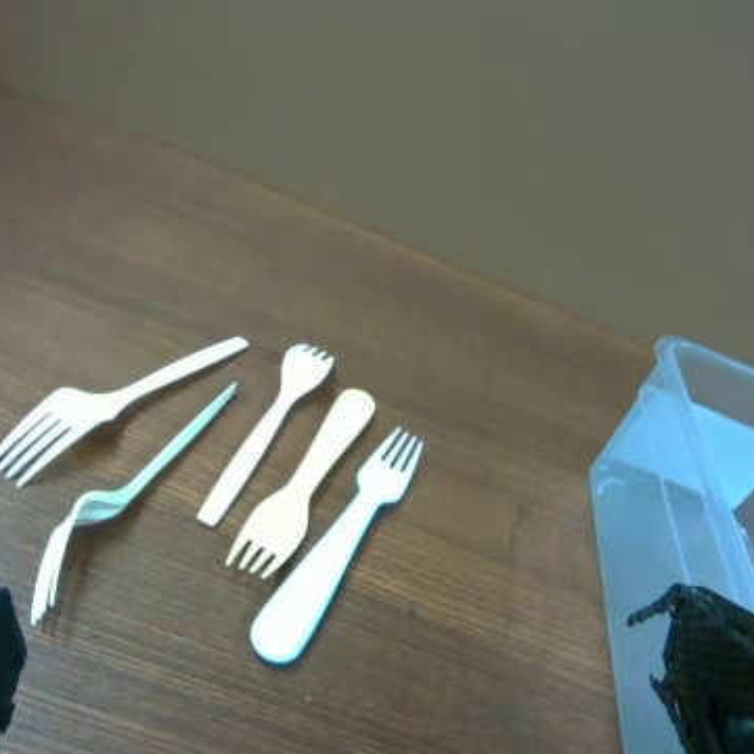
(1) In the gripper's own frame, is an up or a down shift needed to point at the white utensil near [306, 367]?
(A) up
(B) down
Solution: (B) down
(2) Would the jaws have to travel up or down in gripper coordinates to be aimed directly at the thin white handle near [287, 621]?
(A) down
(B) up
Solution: (A) down
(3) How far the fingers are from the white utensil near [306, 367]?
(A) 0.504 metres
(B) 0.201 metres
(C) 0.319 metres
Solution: (C) 0.319 metres
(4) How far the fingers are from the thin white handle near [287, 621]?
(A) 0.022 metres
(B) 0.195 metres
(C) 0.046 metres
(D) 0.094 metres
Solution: (B) 0.195 metres
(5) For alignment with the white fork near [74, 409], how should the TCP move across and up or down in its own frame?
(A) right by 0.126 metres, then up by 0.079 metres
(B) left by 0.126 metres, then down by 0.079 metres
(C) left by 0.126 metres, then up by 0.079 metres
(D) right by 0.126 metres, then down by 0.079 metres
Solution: (B) left by 0.126 metres, then down by 0.079 metres
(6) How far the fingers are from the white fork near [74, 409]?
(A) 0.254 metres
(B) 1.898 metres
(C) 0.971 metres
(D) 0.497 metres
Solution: (A) 0.254 metres
